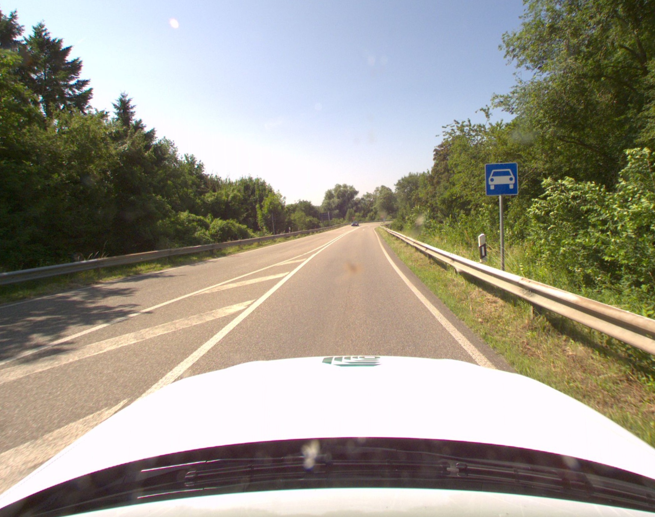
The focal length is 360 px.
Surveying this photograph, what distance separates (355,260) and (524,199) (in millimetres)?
11473

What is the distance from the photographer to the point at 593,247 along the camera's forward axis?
7.94m

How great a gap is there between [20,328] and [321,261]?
980 cm

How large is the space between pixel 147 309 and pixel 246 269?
5.76 metres

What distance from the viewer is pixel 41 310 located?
7326 millimetres

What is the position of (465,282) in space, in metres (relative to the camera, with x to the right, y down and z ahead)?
(3.22, 0.54, 8.18)

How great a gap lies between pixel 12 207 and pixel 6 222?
1.97 m

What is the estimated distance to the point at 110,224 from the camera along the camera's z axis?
17.8m

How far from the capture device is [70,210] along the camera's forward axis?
53.3ft

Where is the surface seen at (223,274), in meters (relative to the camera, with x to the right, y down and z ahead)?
(-3.28, 0.45, 11.66)

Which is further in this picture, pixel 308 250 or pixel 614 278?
pixel 308 250

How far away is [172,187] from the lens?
41.6 metres

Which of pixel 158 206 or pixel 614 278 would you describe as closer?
pixel 614 278

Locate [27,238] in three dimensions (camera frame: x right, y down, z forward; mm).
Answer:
(-10457, -757, 13043)

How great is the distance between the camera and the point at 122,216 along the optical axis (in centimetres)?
2198

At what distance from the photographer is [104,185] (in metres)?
18.4

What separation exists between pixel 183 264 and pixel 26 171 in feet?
21.0

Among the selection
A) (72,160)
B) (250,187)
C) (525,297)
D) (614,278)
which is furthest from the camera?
(250,187)

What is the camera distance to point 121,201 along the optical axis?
837 inches

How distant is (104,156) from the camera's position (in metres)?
17.9

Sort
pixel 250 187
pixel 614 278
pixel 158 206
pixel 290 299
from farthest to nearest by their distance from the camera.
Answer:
pixel 250 187
pixel 158 206
pixel 614 278
pixel 290 299

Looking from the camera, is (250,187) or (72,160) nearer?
(72,160)

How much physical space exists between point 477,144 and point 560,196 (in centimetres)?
2051
